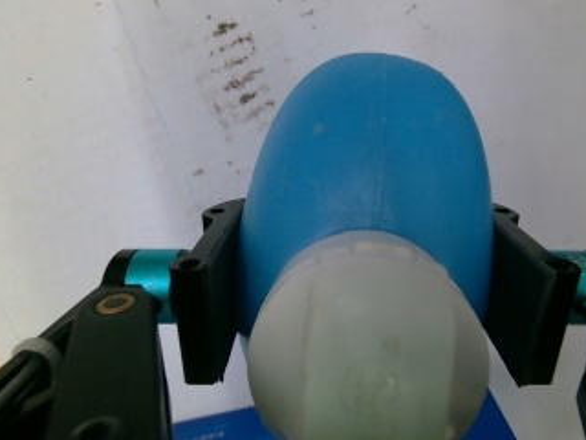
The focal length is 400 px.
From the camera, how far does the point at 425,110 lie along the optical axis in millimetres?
88

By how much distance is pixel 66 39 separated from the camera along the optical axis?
272mm

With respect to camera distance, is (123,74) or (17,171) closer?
(123,74)

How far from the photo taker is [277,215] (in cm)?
8.5

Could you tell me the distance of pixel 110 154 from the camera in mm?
284

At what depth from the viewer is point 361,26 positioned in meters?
0.247

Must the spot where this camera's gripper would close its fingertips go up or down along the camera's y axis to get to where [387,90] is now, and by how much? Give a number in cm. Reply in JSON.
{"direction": "up", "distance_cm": 3.6}

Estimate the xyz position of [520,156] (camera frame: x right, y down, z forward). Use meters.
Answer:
(0.149, -0.041, 0.249)

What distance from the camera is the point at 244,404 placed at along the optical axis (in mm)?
307

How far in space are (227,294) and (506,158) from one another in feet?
0.754

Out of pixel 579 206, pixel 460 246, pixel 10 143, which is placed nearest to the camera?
pixel 460 246

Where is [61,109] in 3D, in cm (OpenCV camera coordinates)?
(-15.9, -7.7, 28.2)

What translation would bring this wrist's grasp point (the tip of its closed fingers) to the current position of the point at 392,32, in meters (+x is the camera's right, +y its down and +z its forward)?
(0.045, -0.125, 0.133)

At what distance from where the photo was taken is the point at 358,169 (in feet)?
0.268

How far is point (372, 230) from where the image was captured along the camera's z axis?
78mm

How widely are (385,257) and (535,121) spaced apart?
239 millimetres

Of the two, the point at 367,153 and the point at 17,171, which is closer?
the point at 367,153

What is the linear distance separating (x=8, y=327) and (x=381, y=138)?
356 millimetres

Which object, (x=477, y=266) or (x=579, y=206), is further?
(x=579, y=206)

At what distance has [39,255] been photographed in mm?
308

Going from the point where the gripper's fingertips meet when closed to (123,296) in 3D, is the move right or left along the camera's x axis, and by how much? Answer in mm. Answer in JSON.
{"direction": "left", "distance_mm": 49}

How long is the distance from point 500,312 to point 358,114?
5.5 centimetres

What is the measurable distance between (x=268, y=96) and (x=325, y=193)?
0.647 feet

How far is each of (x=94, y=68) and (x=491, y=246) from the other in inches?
10.98

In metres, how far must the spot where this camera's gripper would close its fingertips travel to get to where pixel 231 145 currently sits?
0.180

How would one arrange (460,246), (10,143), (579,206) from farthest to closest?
(10,143), (579,206), (460,246)

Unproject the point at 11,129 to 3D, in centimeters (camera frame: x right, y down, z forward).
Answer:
(-19.7, -6.4, 29.0)
